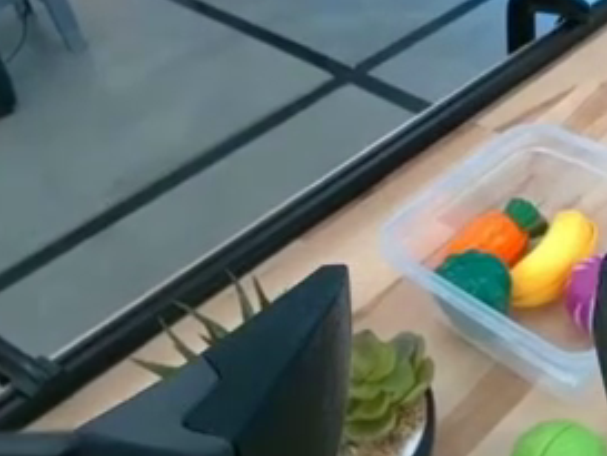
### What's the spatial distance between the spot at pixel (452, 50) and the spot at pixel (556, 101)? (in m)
~1.87 m

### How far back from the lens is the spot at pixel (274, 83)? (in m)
~2.50 m

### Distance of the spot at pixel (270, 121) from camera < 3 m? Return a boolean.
true

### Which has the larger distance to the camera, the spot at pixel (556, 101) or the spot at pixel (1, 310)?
the spot at pixel (1, 310)

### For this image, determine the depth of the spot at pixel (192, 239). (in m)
~1.96 m

